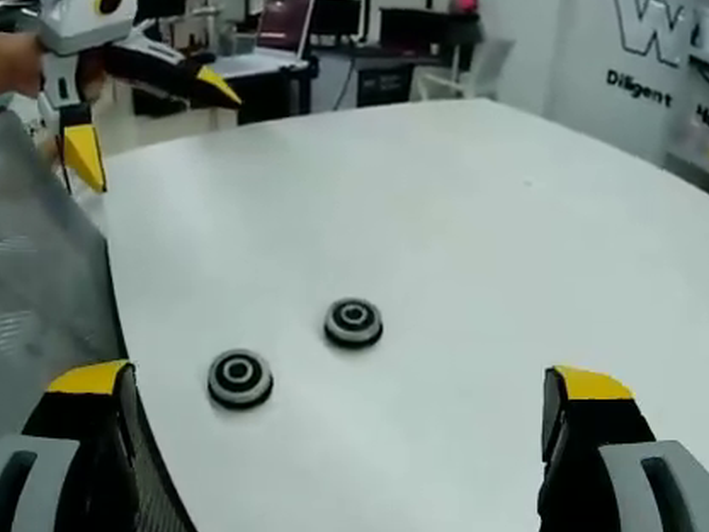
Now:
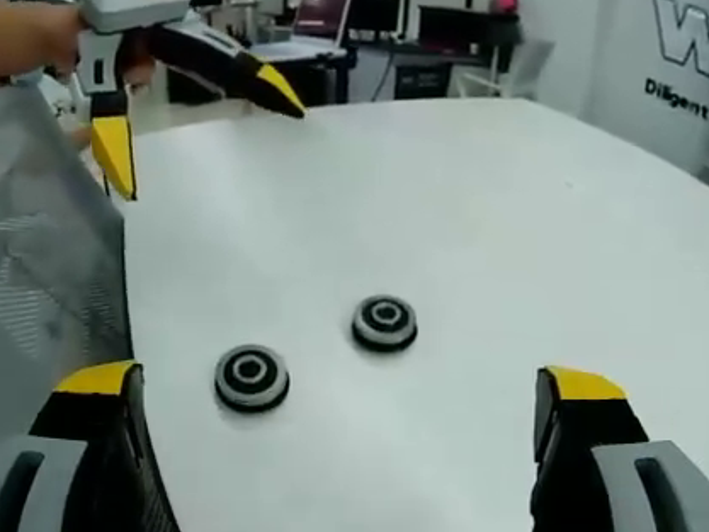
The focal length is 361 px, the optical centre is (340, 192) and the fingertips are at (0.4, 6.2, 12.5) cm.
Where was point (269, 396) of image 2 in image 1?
[256, 393]
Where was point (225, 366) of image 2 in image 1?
[216, 369]
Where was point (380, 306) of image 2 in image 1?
[348, 308]
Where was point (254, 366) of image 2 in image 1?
[241, 367]
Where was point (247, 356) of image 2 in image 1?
[235, 359]
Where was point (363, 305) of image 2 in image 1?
[332, 307]
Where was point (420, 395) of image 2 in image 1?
[393, 391]
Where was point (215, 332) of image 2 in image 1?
[200, 337]
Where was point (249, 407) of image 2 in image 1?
[239, 404]
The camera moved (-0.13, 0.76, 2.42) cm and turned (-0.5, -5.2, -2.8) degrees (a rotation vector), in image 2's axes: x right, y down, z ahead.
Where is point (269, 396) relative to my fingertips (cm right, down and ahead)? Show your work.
In image 1: (256, 393)
Lens distortion: too large to triangulate
Depth by eye ≈ 17.1 cm
Right of the camera ≈ -3.9 cm
Down from the camera ≈ 11.1 cm
From the fingertips = (right, down, depth) - fingertips = (-3.9, 11.1, 17.1) - (0.4, 6.2, 12.5) = (-4.3, 4.9, 4.6) cm
Between the fingers? no
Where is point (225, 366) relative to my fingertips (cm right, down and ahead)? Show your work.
In image 1: (216, 369)
Lens distortion: too large to triangulate
Depth by eye ≈ 18.5 cm
Right of the camera ≈ -6.7 cm
Down from the camera ≈ 10.1 cm
From the fingertips = (right, down, depth) - fingertips = (-6.7, 10.1, 18.5) - (0.4, 6.2, 12.5) = (-7.1, 3.9, 6.0) cm
Between the fingers? no
